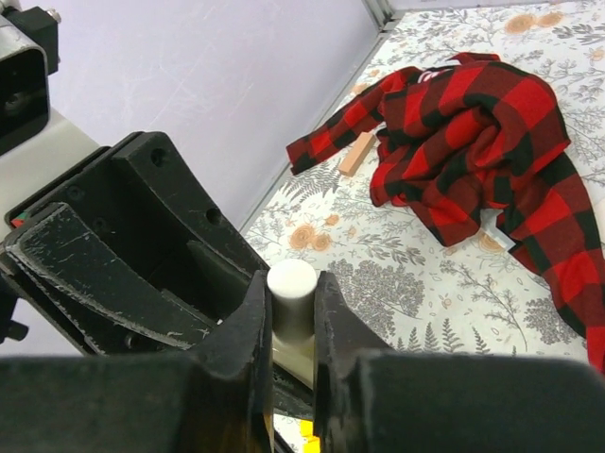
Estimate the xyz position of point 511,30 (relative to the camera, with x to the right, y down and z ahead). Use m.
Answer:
(0.312, -0.293, 0.612)

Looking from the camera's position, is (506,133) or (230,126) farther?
(230,126)

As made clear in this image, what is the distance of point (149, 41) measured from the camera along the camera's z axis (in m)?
0.609

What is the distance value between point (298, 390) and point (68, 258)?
0.091 m

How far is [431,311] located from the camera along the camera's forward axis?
0.464 metres

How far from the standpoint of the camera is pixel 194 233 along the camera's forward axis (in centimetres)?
16.3

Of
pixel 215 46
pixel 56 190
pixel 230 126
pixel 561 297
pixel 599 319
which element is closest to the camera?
pixel 56 190

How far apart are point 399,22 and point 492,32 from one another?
0.220 m

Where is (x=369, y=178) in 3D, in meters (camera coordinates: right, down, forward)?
(0.100, -0.072, 0.619)

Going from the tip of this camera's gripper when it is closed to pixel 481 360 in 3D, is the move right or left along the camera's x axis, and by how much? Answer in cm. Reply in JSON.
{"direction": "right", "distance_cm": 1.8}

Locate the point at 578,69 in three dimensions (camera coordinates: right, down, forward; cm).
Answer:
(34.7, -19.8, 51.7)

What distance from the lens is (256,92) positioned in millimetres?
746

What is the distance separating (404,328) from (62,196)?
40.7 cm

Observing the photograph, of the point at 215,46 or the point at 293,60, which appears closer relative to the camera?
the point at 215,46

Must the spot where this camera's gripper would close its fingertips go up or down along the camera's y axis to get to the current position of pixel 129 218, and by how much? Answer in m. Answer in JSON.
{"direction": "up", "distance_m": 0.023}

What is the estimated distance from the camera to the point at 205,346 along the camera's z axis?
0.083 meters

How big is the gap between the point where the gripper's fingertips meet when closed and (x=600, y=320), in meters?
0.312

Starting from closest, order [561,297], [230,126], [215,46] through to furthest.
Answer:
[561,297], [215,46], [230,126]

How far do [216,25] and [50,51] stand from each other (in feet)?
1.924

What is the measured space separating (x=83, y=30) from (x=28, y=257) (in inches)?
21.87

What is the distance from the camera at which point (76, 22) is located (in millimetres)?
544

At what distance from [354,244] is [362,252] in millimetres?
19

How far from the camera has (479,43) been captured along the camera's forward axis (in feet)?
2.079

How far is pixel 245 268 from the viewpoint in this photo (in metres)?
0.167

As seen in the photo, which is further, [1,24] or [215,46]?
[215,46]

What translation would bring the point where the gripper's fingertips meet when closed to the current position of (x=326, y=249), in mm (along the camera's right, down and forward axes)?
(38, 14, 448)

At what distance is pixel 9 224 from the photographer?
0.458ft
